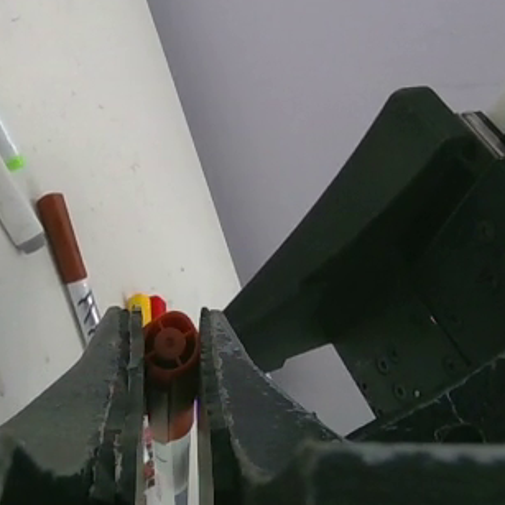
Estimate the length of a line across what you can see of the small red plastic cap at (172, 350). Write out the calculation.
True size ~ 1.4 cm
Edges: (172, 311), (172, 382)
Size in the image = 382 - 311 = 71 px
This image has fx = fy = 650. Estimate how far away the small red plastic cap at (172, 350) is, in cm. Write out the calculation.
Distance from the camera = focal length * true size / size in the image = 650 * 1.4 / 71 = 12.8 cm
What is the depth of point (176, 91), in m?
0.600
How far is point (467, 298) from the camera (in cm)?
16.7
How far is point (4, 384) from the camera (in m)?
0.238
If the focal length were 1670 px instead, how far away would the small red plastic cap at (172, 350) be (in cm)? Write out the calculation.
Distance from the camera = focal length * true size / size in the image = 1670 * 1.4 / 71 = 32.9 cm
